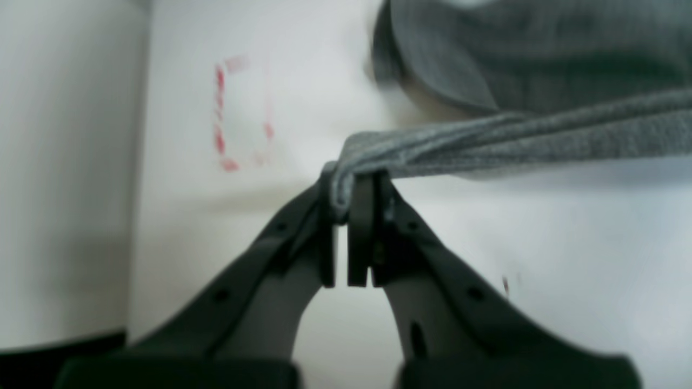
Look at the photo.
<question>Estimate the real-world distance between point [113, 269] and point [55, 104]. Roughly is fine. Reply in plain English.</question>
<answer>The estimated distance from point [55, 104] to point [113, 269] is 270 mm.</answer>
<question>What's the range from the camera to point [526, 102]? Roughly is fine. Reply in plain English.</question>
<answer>Point [526, 102] is at a depth of 256 mm.</answer>
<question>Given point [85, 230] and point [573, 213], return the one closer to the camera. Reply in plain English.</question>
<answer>Of point [85, 230] and point [573, 213], nearest the camera position is point [573, 213].</answer>
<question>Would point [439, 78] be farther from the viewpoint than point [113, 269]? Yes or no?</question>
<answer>no</answer>
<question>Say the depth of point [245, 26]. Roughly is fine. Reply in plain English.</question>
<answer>Seen from the camera, point [245, 26] lies at a depth of 427 mm.</answer>
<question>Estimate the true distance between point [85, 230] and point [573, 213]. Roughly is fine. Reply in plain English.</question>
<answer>The vector from point [85, 230] to point [573, 213] has a length of 637 mm.</answer>
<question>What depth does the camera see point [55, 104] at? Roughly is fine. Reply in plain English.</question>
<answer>The image puts point [55, 104] at a depth of 434 mm.</answer>
